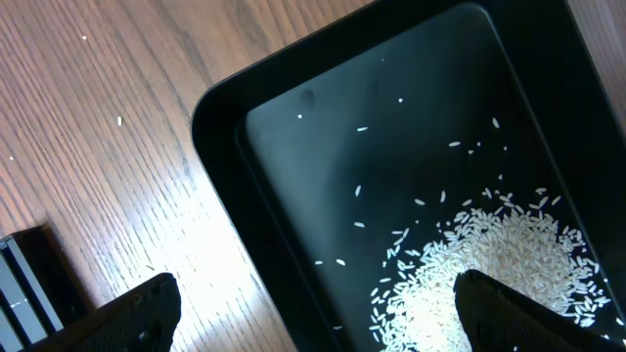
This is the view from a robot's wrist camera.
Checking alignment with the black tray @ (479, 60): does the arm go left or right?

Right, I think.

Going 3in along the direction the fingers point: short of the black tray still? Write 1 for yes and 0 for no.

1

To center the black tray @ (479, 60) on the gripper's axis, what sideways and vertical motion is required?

Shift 3.7in to the right and 2.1in up.

